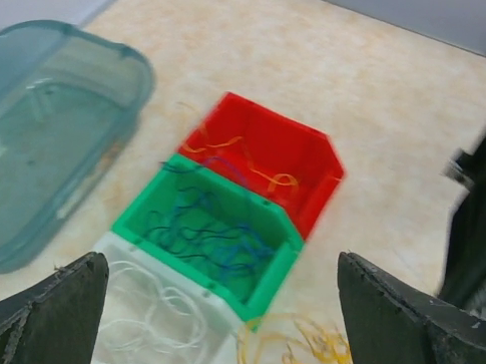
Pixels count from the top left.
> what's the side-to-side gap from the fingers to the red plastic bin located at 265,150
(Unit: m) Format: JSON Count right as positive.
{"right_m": 0.059}
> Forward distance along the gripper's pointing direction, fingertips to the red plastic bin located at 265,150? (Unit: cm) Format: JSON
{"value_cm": 35.3}
